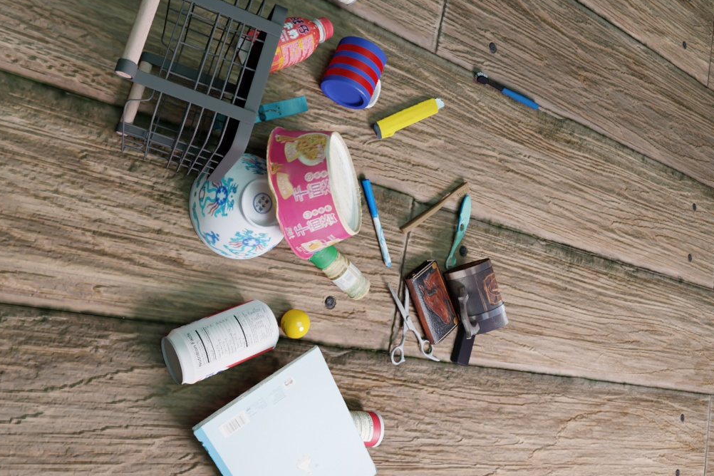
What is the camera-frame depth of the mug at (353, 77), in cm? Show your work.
Edges: (371, 41), (341, 105)
Actual span across the line of sight ≈ 10.5 cm
Span in the image = √((371 − 341)² + (105 − 41)²) = 71 px
Focal length ≈ 650 px
Distance = focal length × actual span / span in the image = 650 × 10.5 / 71 = 96.1 cm
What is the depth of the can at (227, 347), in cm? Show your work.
Edges: (165, 364), (275, 317)
Actual span across the line of sight ≈ 15.1 cm
Span in the image = √((275 − 165)² + (364 − 317)²) = 120 px
Distance = focal length × actual span / span in the image = 650 × 15.1 / 120 = 81.8 cm
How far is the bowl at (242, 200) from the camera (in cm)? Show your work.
Edges: (243, 154), (266, 252)
Actual span across the line of sight ≈ 13.2 cm
Span in the image = √((266 − 243)² + (252 − 154)²) = 101 px
Distance = focal length × actual span / span in the image = 650 × 13.2 / 101 = 85.0 cm
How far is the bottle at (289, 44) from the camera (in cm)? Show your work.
Edges: (239, 58), (333, 26)
Actual span across the line of sight ≈ 13.7 cm
Span in the image = √((333 − 239)² + (58 − 26)²) = 99 px
Distance = focal length × actual span / span in the image = 650 × 13.7 / 99 = 89.9 cm
